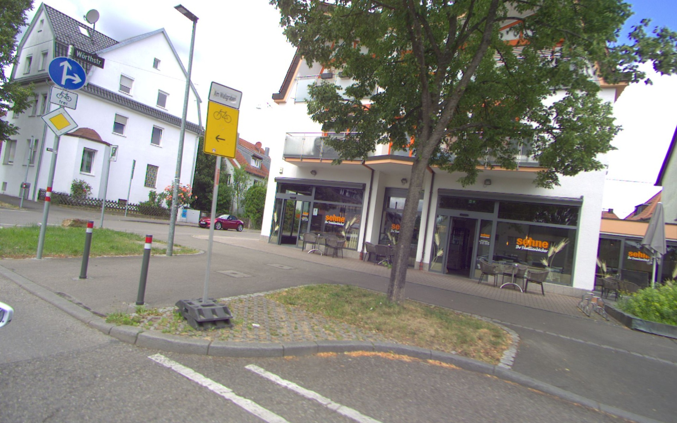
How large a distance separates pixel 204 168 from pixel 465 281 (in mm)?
33416

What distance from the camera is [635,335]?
668cm

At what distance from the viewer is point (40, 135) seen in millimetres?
22576

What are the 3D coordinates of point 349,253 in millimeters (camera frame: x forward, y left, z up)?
(14683, -386, -1334)

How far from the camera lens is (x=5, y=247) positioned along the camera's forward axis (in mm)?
7050

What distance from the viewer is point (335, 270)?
395 inches

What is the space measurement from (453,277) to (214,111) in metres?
10.3

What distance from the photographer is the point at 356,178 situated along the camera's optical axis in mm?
14889

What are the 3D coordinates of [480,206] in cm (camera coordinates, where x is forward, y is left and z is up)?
(1641, -660, 66)

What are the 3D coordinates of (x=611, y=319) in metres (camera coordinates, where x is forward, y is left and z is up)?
(8.06, -6.30, -2.19)

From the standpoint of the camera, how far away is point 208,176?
3949 cm

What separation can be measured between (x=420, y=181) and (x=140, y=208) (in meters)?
24.5

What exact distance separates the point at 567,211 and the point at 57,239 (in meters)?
17.1

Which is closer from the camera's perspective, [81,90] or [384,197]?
[81,90]

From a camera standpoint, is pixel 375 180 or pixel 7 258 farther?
pixel 375 180

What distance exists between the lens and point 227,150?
14.4 feet

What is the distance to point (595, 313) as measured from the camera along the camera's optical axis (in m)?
8.66

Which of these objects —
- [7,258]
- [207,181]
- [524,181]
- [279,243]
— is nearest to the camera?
[7,258]

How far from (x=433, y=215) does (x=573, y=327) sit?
7026 millimetres

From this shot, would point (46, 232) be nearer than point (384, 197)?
Yes

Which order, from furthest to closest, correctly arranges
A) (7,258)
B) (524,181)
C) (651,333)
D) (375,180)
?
1. (375,180)
2. (524,181)
3. (651,333)
4. (7,258)

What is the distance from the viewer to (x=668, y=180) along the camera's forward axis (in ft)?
67.9

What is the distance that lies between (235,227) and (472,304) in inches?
901
